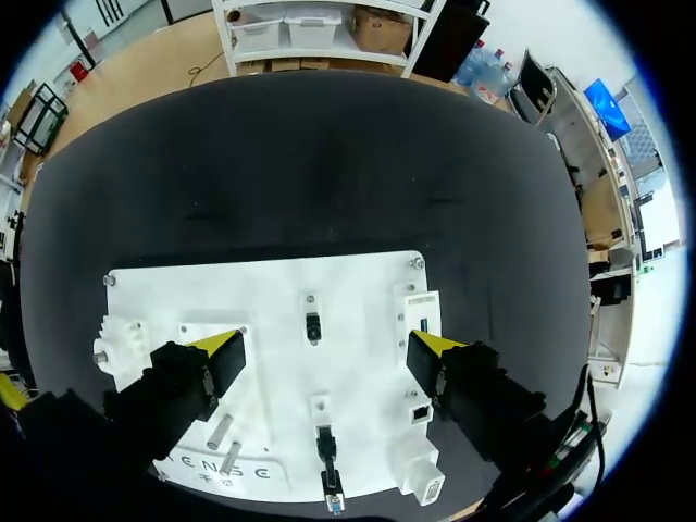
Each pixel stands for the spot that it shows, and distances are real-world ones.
From pixel 507,149 to pixel 346,444 it is 38.7 centimetres.
In this image, the depth of pixel 507,149 is roughly 22.7 centimetres.
When pixel 346,444 and pixel 176,101 are compared by camera distance, the farther is pixel 176,101.
